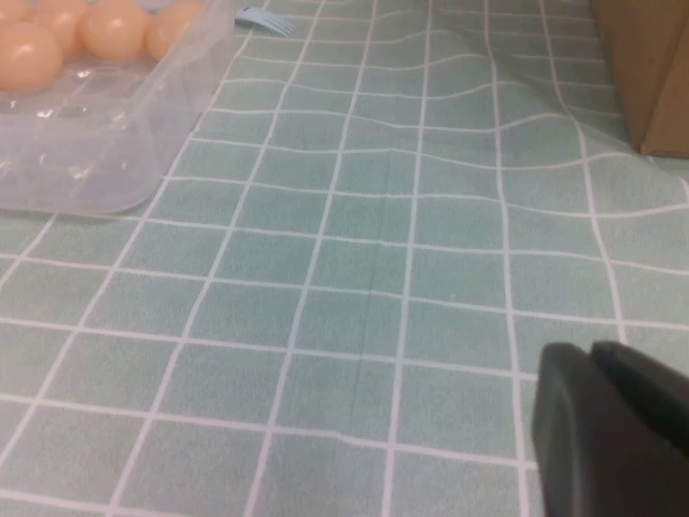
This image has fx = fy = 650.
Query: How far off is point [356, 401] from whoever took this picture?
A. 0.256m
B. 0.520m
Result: A. 0.256m
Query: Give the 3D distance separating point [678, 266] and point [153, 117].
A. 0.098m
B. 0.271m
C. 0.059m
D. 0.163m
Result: B. 0.271m
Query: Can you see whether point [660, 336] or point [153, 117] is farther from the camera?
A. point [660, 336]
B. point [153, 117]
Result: B. point [153, 117]
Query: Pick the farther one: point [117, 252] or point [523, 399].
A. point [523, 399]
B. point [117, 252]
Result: B. point [117, 252]
